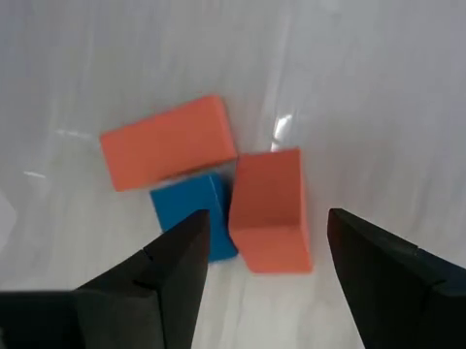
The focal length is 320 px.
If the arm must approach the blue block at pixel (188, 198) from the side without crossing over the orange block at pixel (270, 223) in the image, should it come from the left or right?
Left
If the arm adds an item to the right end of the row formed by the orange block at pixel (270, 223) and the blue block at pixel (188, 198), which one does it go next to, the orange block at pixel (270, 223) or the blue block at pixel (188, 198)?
The orange block
